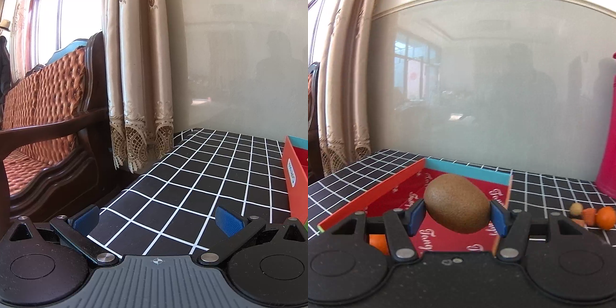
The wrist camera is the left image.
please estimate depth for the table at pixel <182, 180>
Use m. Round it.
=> Estimated at 0.27 m.
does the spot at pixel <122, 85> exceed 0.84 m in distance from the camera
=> No
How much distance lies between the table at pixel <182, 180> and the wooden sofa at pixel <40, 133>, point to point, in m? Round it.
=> Just about 0.38 m.
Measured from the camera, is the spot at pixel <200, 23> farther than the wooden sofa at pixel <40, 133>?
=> Yes
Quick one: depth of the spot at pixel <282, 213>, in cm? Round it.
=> That's 18 cm.
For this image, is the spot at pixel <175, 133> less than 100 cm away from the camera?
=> Yes
